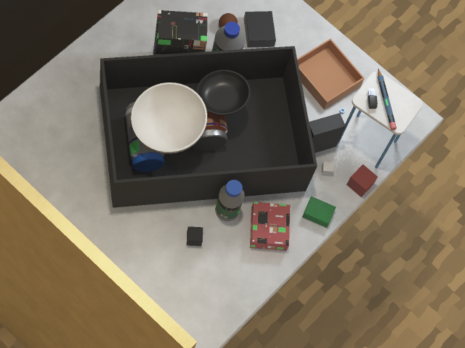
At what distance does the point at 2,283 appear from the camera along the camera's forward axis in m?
2.35

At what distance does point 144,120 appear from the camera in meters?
2.15

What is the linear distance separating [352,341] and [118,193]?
3.168 ft

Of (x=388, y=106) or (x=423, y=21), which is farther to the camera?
(x=423, y=21)

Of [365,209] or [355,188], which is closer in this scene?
[355,188]

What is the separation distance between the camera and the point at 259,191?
7.139 feet

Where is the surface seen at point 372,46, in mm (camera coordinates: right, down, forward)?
(394, -361, 3171)

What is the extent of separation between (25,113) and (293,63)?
1.759 ft

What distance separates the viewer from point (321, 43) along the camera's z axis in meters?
2.35

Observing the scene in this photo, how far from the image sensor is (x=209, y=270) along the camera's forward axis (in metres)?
2.12

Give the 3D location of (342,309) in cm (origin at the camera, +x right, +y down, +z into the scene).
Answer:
(27.8, 34.4, 284.1)

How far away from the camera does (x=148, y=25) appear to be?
2.32 m

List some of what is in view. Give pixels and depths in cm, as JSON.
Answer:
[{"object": "cube", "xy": [362, 180], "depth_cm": 219.2}, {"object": "box", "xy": [259, 29], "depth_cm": 231.8}]

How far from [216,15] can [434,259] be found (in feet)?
3.21

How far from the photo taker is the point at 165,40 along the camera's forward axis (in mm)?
2140

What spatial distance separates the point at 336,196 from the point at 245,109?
9.98 inches

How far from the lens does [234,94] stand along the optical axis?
2182 millimetres

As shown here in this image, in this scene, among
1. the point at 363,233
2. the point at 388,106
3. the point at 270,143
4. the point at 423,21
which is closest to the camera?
the point at 388,106
